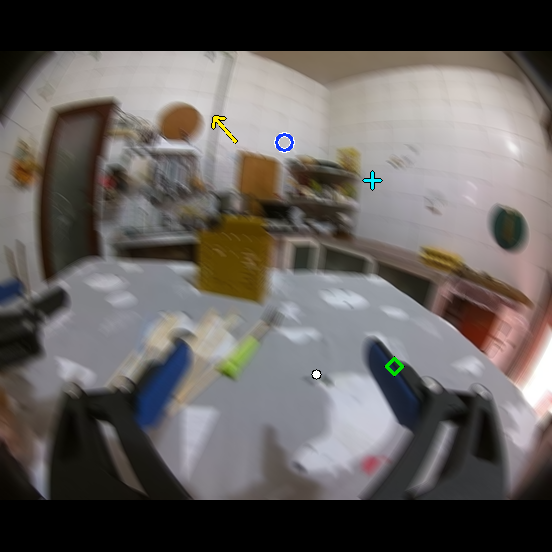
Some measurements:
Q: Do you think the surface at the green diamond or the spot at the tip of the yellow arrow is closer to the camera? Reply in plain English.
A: The surface at the green diamond, by the look of it.
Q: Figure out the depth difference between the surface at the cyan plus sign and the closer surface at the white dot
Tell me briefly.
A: My estimate is 60.4 inches.
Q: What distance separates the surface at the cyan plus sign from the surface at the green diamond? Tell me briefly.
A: That's roughly 85.4 inches.
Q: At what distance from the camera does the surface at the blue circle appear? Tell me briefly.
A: It's roughly 74.4 inches from the lens.
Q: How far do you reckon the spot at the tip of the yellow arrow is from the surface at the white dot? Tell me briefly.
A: Roughly 78.7 inches.
